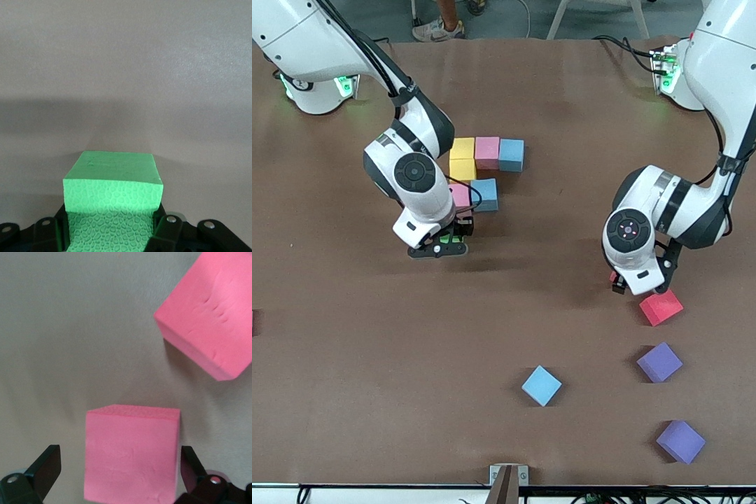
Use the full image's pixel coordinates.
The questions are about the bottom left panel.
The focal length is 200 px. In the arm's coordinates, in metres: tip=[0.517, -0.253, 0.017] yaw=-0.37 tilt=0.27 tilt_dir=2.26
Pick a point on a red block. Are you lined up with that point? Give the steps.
Red block: pixel (132, 460)
Spot straight below the gripper: (120, 457)
Offset right in the image ≈ 0.018 m
Offset up in the image ≈ 0.009 m
Image right, in the arm's axes = (cos(yaw), sin(yaw)) = (cos(-0.37), sin(-0.37)) = (0.932, -0.362)
Image up, in the arm's axes = (-sin(yaw), cos(yaw)) = (0.362, 0.932)
Move = offset right · image right + offset up · image up = 0.018 · (0.932, -0.362) + 0.009 · (0.362, 0.932) = (0.020, 0.002) m
New position = tip + move = (0.517, -0.253) + (0.020, 0.002) = (0.537, -0.251) m
Distance to move = √(0.020² + 0.002²) = 0.02010 m
Lined up (within 0.02 m)? 0.02010 ≥ 0.02, so no
